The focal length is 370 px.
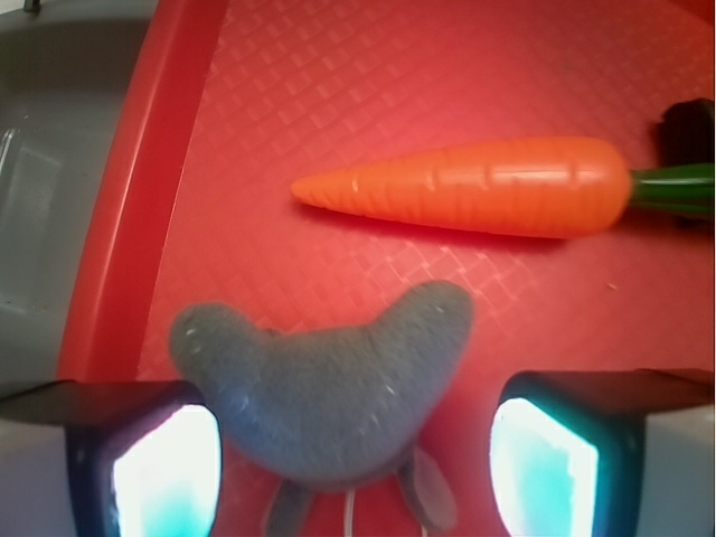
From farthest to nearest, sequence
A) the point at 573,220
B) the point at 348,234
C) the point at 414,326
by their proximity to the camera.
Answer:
the point at 348,234 > the point at 573,220 > the point at 414,326

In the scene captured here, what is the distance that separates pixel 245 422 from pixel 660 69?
0.188m

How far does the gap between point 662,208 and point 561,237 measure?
0.033 meters

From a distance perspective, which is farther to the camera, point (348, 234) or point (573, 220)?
point (348, 234)

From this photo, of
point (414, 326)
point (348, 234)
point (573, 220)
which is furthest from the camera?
point (348, 234)

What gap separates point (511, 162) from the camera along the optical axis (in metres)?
0.098

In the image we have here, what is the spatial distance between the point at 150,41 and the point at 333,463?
0.467 feet

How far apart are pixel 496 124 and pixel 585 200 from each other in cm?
4.5

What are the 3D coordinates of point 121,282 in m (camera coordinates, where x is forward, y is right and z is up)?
(0.112, -0.068, -0.003)

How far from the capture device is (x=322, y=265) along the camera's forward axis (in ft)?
0.399

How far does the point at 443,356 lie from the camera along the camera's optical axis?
0.070 metres

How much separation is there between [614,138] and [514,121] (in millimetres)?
37

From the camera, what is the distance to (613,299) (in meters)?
0.116

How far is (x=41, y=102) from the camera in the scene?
0.479ft

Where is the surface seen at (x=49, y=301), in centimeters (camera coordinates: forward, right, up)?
(13.4, -11.1, -1.1)

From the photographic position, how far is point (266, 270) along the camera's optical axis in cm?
12.2

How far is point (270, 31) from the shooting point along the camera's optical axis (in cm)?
13.5

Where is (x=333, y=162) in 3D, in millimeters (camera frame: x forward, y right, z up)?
(126, -2, 38)

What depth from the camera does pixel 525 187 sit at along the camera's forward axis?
0.098 m

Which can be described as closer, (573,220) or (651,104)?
(573,220)

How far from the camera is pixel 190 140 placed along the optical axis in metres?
0.130
